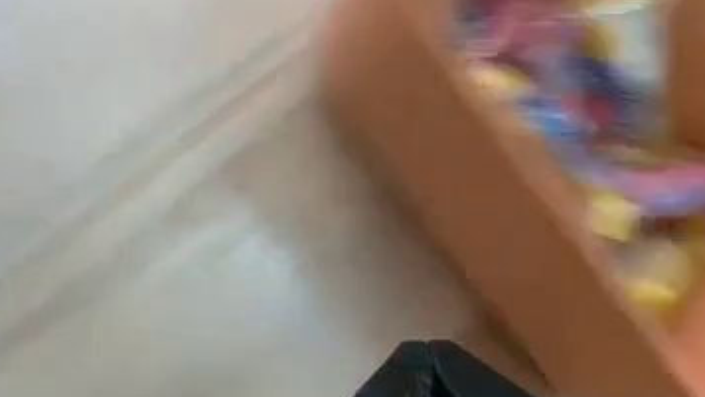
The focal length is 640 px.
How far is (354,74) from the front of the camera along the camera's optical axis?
0.473 feet

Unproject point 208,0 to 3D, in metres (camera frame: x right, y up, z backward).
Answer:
(-0.032, 0.044, -0.150)

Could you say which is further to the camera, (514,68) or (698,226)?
(698,226)

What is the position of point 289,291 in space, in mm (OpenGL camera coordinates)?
(-14, -22, -147)

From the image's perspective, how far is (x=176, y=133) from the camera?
14.2cm

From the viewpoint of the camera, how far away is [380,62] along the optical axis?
0.134 meters

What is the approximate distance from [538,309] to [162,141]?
0.310 ft

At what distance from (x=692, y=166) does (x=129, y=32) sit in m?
0.157

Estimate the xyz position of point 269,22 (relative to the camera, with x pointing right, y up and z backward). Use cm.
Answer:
(-1.9, 4.1, -15.5)

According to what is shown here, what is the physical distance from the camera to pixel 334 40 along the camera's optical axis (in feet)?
0.490

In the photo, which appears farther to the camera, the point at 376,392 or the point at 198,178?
the point at 198,178

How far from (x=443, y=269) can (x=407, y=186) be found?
25mm

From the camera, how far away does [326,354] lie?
0.489 ft

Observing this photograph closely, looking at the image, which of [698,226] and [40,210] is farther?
[698,226]

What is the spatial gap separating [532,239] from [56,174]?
9.8 cm

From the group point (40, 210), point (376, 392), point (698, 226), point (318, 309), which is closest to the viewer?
point (376, 392)

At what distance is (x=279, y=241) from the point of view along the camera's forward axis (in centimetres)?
14.8

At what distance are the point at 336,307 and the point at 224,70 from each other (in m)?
0.060

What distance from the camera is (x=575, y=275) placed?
0.428 feet

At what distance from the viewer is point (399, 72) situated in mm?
131

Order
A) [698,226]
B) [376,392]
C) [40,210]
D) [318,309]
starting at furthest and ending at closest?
[698,226], [318,309], [40,210], [376,392]

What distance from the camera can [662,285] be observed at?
0.592 ft

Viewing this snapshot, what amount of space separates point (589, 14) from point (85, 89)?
0.415ft
